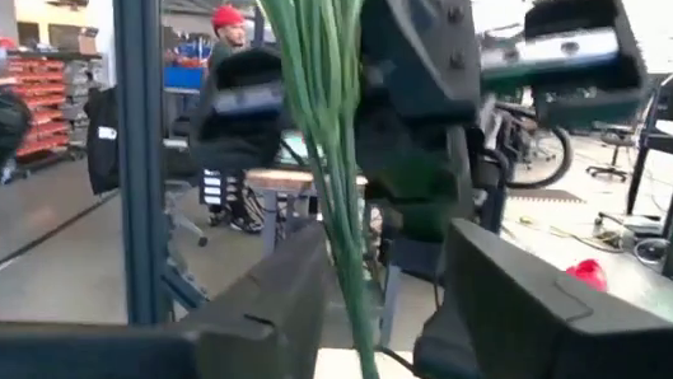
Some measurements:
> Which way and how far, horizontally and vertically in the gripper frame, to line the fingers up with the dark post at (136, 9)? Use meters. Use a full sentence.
To center the dark post at (136, 9) on the tool axis, the gripper moves 0.203 m left and 0.064 m up.
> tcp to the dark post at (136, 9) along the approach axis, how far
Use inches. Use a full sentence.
The fingertips would come level with the dark post at (136, 9) after a forward move of 12.5 in.
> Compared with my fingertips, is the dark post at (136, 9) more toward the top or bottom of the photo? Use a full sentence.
The dark post at (136, 9) is nearer the top of the photo than the fingertips.
